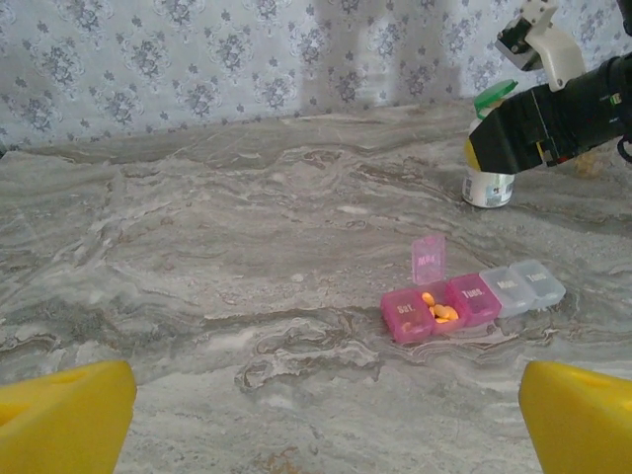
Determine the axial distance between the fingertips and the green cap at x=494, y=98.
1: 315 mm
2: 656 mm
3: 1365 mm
1
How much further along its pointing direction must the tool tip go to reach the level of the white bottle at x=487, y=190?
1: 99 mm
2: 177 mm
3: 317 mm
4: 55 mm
3
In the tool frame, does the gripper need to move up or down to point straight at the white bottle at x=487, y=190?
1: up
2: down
2
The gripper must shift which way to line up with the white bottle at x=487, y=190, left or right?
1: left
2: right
2
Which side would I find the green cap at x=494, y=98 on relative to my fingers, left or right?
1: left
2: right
2
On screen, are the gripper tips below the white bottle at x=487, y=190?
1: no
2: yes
2
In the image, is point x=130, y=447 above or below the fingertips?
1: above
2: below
2
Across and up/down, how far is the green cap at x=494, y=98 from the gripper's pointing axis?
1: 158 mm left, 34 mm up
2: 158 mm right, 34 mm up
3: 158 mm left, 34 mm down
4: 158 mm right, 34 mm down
2
